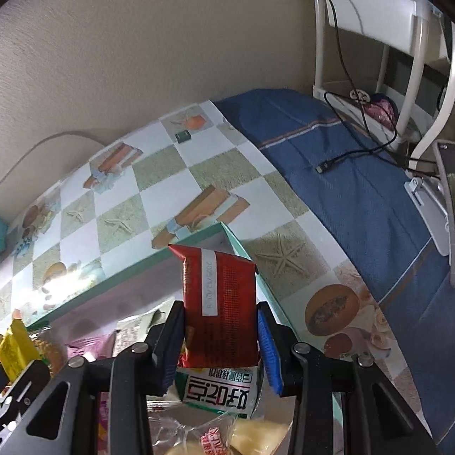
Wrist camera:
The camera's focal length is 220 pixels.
[request] Give me the depth of the green-and-white packet at (218, 390). [cm]
[reply] 12.2 cm
[request] Give me the depth of the red snack packet at (220, 305). [cm]
[reply] 10.8 cm
[request] Could a parallel gripper set to 8.7 cm close around the red snack packet at (220, 305)? Answer yes or no.
[reply] yes
